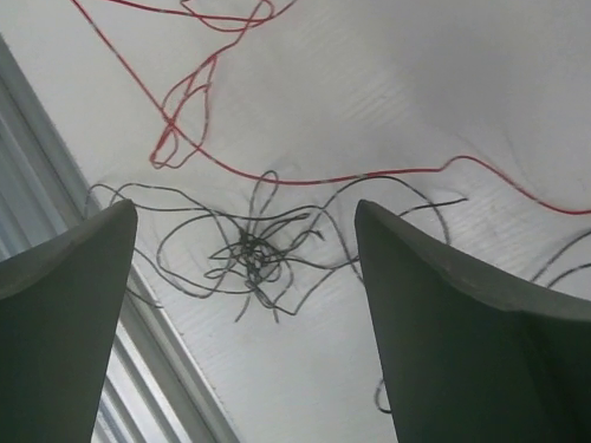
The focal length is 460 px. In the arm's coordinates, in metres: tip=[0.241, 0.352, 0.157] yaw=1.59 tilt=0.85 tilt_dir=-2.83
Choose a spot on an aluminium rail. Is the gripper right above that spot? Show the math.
Aluminium rail: pixel (20, 112)
Where the gripper would land: (319, 176)
Offset right in the picture ≈ -0.237 m
Offset up in the picture ≈ 0.043 m
Picture right, in the arm's axes = (cos(yaw), sin(yaw)) = (cos(1.59), sin(1.59)) = (-0.019, 1.000)
Picture up, in the arm's axes = (-sin(yaw), cos(yaw)) = (-1.000, -0.019)
Move = offset right * picture right + offset up * picture up = -0.237 * (-0.019, 1.000) + 0.043 * (-1.000, -0.019) = (-0.038, -0.238) m
New position = tip + move = (0.241, 0.352) + (-0.038, -0.238) = (0.203, 0.114) m
Length of the move = sqrt((-0.038)^2 + (-0.238)^2) = 0.241 m
Lined up (within 0.02 m)? 0.241 >= 0.02, so no
